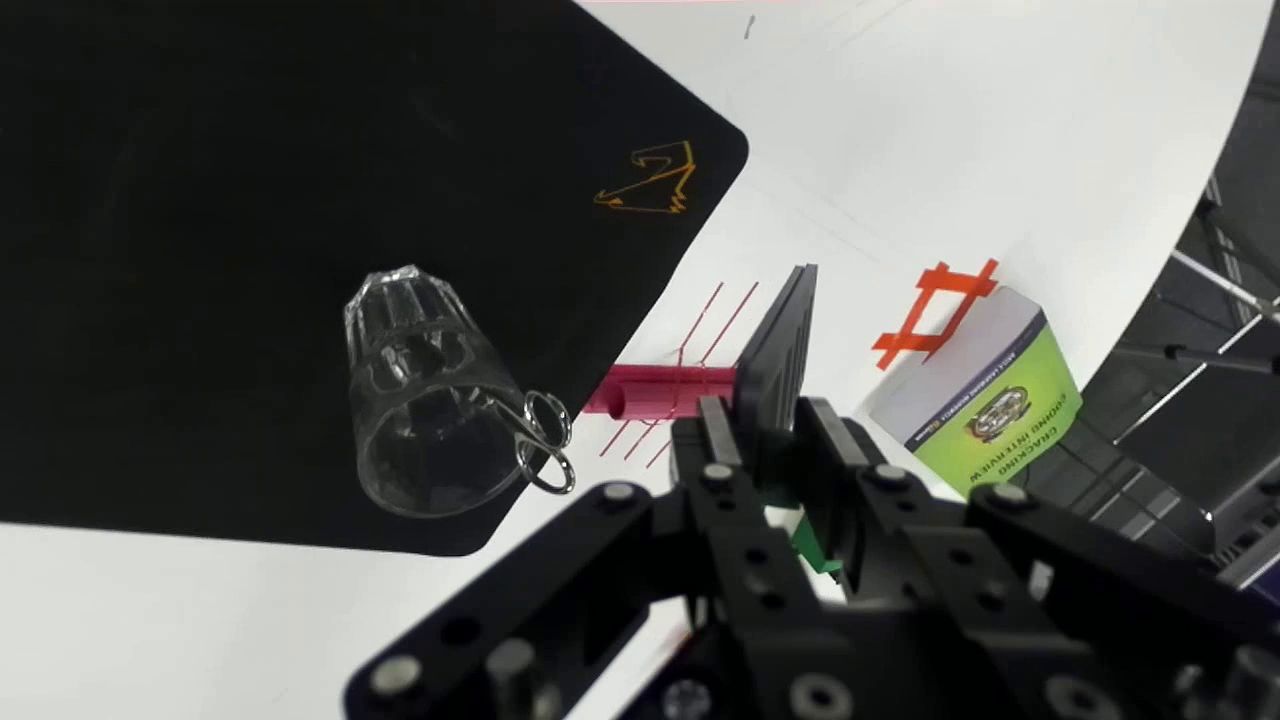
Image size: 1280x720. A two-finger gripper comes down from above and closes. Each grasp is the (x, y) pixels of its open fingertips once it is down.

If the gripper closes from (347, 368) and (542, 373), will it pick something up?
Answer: Yes

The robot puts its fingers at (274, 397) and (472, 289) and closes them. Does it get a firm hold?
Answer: No

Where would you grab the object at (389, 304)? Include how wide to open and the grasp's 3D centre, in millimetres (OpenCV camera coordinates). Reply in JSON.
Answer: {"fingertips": [[346, 477], [544, 401]], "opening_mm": 90, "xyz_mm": [-80, 35, 303]}

